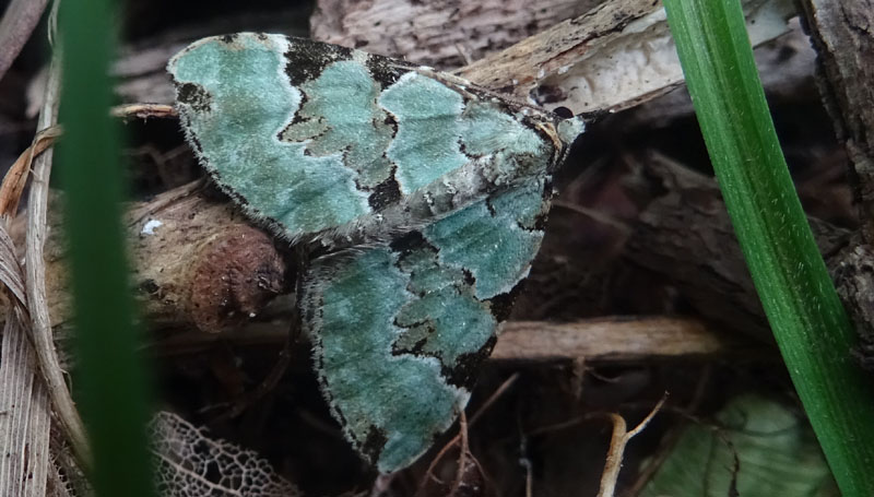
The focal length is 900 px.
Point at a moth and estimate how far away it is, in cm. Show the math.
Position in the image: (378, 213)
Edges: (280, 36), (467, 400)
Size in the image = sqrt((467 - 280)^2 + (400 - 36)^2) = 409 px
Real size ≈ 1.4 cm
Distance = focal length * real size / size in the image = 900 * 1.4 / 409 = 3.1 cm
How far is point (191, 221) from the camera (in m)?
0.03
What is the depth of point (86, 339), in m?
0.02
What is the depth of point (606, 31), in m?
0.03
